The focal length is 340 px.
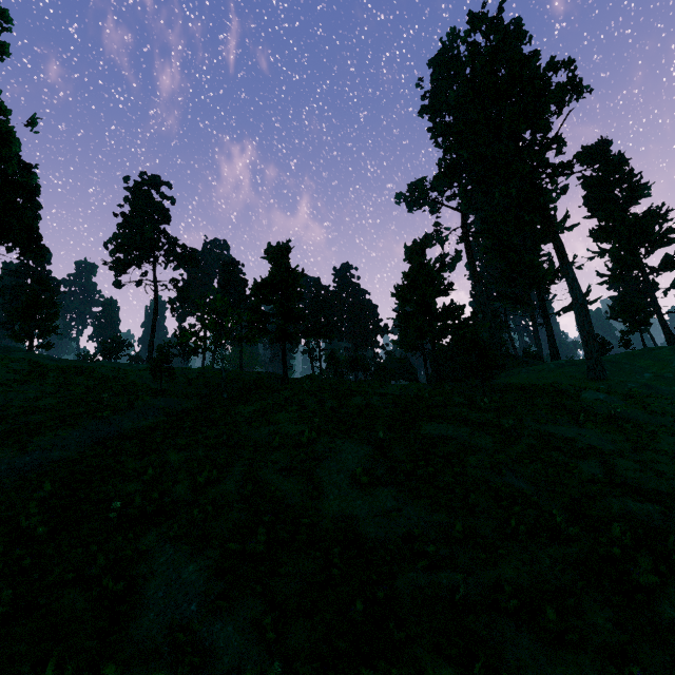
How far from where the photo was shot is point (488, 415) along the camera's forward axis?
1875 cm

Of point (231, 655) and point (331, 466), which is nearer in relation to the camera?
point (231, 655)

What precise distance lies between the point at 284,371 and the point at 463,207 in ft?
116

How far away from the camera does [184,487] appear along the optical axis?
10.7 metres

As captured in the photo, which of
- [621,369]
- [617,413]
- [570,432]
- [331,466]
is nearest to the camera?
[331,466]

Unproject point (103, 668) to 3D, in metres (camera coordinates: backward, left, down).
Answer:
(-5.47, 3.79, 5.36)

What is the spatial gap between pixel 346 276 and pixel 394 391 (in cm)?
4962

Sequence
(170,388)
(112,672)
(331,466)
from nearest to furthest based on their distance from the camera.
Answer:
(112,672), (331,466), (170,388)

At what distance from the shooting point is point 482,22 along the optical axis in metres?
40.8

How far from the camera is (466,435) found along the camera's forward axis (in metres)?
15.9

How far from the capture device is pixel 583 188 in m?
61.5

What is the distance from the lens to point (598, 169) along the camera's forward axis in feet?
201

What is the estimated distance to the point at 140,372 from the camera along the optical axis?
104 ft

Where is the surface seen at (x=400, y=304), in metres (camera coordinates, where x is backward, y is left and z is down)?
(-37.41, -6.96, -3.68)

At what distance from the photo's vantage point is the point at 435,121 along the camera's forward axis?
191 feet

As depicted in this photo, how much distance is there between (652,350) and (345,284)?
5077 centimetres

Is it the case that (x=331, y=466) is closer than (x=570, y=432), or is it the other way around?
(x=331, y=466)

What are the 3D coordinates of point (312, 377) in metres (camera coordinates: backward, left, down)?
(-36.41, 2.67, 4.27)

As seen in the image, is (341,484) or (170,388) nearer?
(341,484)

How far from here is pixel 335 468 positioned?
11797 mm

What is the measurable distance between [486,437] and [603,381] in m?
24.4

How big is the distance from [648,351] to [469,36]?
4827 centimetres

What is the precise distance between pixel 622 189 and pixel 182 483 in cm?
7866
